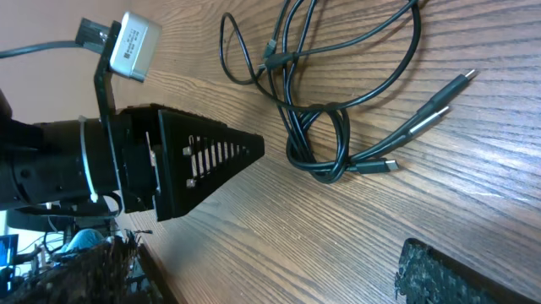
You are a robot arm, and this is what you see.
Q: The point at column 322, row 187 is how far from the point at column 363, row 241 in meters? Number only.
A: 0.059
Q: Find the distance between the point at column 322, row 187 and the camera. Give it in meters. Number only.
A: 0.258
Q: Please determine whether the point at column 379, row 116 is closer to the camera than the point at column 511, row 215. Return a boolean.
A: false
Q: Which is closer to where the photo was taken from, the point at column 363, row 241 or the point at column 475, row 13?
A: point at column 475, row 13
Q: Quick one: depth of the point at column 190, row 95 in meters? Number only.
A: 0.468
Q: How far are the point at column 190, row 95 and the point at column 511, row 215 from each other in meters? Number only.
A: 0.434
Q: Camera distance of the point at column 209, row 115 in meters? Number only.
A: 0.419
